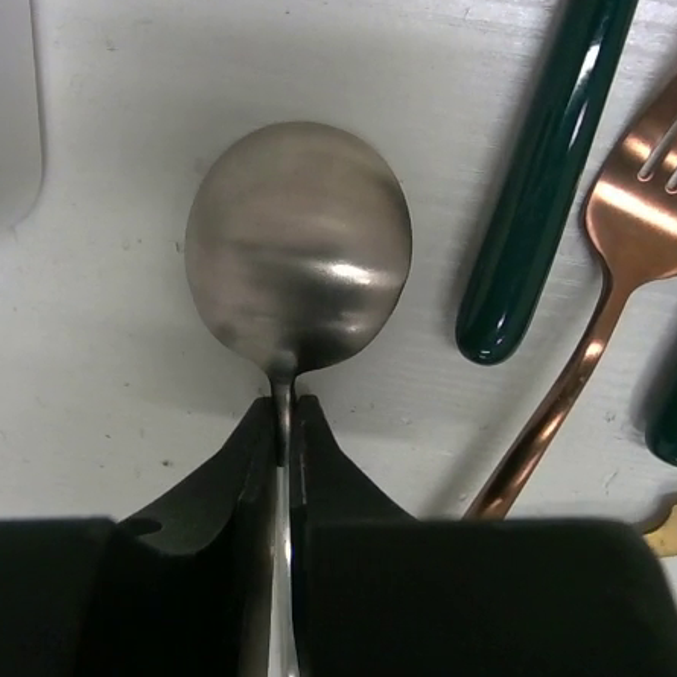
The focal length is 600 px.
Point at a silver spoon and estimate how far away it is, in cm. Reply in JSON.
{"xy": [298, 232], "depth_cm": 11.7}
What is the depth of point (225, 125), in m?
0.127
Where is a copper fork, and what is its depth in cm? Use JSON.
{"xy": [670, 186], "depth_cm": 11.4}
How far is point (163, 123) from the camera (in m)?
0.129
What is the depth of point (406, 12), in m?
0.113
